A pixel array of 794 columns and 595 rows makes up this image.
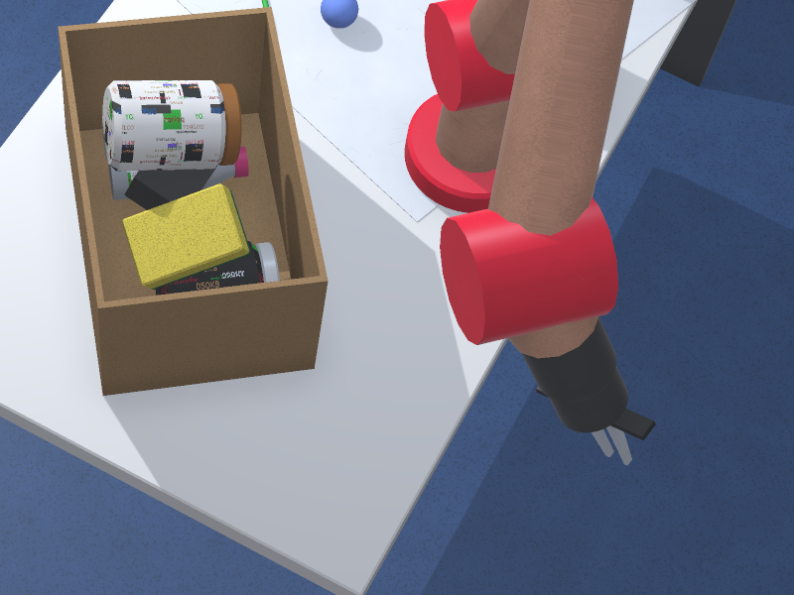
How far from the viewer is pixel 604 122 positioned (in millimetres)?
1489

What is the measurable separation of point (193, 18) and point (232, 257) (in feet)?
0.779

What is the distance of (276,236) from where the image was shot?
189.2 centimetres

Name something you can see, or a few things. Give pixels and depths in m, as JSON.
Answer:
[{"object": "jar", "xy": [171, 125], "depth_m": 1.730}]

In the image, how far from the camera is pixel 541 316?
149.6cm

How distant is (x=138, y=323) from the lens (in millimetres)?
1682

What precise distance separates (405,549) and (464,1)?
2.921ft

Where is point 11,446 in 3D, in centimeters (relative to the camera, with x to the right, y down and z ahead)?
(-48.8, 18.9, 243.9)

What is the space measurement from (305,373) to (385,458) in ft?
0.375

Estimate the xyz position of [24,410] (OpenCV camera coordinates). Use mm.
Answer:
(-343, 104, 1776)

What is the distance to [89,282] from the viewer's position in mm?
1767

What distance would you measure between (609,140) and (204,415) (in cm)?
52.3

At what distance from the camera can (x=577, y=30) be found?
145.8 cm

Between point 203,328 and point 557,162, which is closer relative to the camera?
point 557,162

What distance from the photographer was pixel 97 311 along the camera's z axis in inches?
65.27

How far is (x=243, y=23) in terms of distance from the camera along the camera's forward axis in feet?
5.981

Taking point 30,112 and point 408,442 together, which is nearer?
point 408,442

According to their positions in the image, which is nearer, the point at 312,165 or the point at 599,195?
the point at 312,165
